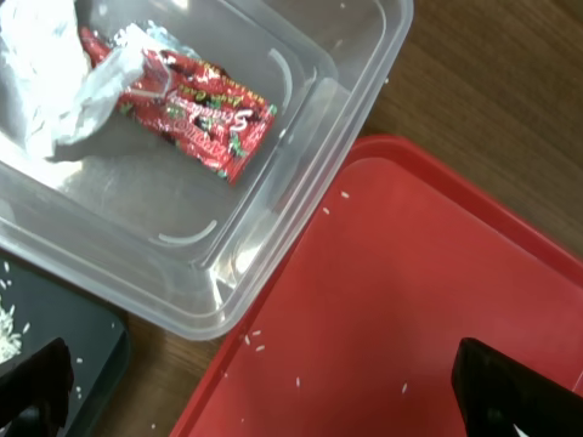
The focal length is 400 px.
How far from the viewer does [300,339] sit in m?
0.281

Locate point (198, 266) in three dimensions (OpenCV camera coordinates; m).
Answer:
(-0.062, 0.032, 0.259)

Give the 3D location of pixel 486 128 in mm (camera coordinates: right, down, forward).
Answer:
(149, -69, 312)

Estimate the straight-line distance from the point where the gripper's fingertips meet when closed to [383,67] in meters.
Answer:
0.136

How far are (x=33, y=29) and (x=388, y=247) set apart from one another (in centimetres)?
26.2

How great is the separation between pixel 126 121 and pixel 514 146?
0.946 feet

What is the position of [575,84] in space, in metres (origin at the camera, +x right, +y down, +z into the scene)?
(0.227, -0.108, 0.329)

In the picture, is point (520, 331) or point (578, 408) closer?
point (578, 408)

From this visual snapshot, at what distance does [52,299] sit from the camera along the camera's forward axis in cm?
24.0

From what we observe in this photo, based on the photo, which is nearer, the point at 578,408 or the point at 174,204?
the point at 578,408

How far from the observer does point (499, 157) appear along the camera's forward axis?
0.316 meters

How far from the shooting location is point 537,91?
0.321 meters

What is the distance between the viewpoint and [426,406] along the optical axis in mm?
308

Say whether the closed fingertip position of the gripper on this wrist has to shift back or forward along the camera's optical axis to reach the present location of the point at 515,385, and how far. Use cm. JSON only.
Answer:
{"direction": "back", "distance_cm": 2.0}

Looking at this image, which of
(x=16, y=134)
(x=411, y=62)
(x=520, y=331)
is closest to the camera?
(x=16, y=134)

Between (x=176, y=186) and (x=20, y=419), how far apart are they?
0.616 feet

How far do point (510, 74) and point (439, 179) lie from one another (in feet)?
0.351

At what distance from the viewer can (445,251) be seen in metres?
0.305

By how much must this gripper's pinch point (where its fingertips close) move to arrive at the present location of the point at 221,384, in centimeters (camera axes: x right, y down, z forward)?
(-4.1, 8.1, 17.4)

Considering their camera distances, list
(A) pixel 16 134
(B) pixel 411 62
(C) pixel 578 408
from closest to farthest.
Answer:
(C) pixel 578 408 < (A) pixel 16 134 < (B) pixel 411 62

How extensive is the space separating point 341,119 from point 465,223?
179mm

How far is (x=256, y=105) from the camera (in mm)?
231

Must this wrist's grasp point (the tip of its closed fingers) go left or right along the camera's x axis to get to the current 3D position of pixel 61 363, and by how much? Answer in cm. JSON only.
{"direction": "left", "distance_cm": 4.6}

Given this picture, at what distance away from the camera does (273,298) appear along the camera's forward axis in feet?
0.900

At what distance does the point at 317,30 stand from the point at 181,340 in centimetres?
22.8

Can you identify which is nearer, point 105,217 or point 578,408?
point 578,408

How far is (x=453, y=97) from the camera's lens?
30.4 cm
